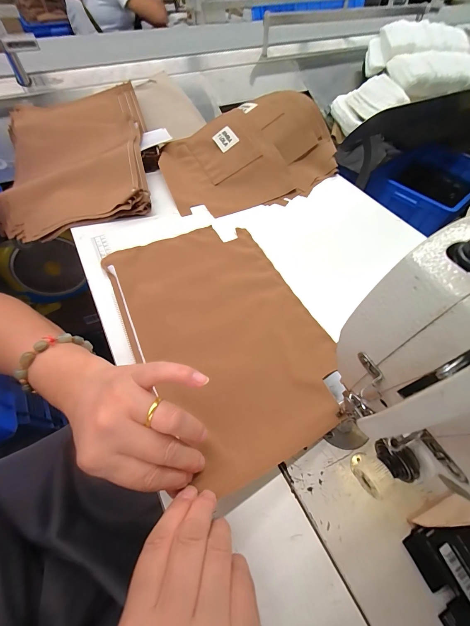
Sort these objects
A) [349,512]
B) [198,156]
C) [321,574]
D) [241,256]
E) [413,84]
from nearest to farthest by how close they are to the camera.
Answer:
[321,574] → [349,512] → [241,256] → [198,156] → [413,84]

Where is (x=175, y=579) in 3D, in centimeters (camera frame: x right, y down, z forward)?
(-3.4, 15.2, 14.7)

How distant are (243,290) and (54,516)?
0.351 metres

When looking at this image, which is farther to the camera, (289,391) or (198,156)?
(198,156)

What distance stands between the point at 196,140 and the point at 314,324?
0.501 meters

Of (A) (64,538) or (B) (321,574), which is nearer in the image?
(B) (321,574)

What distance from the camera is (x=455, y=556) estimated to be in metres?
0.193

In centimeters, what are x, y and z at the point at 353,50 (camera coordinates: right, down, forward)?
(42.4, -94.0, 92.6)

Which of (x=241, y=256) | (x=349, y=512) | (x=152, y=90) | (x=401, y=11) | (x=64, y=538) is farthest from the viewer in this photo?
(x=401, y=11)

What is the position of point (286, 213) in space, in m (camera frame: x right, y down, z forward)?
(0.101, -0.193, 0.504)

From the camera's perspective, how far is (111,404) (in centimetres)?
18.6

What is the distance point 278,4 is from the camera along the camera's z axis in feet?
3.586

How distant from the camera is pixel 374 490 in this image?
0.142 metres

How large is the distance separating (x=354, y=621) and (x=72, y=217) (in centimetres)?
59.7

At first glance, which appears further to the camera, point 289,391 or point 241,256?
point 241,256

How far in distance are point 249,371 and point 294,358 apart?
0.188 ft

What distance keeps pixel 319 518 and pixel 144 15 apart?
7.281 ft

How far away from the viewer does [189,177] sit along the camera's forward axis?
0.539 meters

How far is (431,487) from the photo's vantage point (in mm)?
249

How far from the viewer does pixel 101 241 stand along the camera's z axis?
1.392ft

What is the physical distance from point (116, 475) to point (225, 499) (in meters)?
0.120

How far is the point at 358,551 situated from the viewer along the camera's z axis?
0.732 ft

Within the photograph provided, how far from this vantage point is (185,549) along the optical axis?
15.6cm
